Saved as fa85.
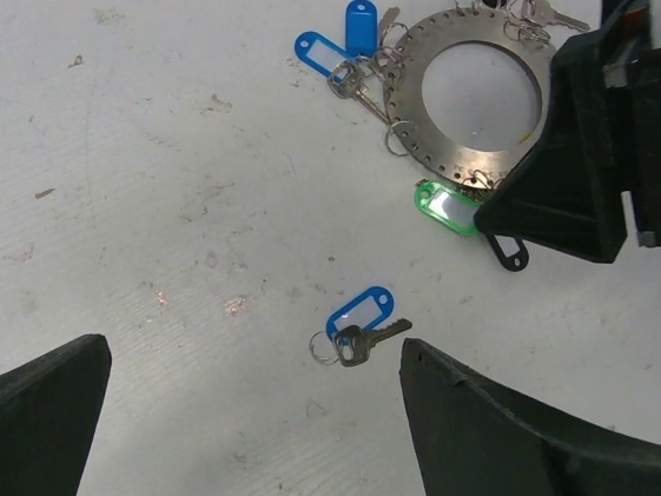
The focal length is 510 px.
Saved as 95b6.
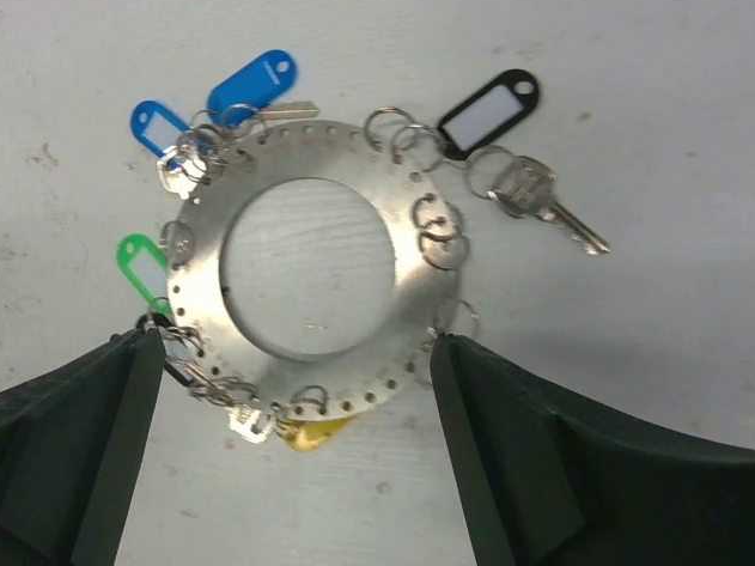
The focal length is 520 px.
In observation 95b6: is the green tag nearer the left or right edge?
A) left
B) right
A
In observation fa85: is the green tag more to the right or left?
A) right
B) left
A
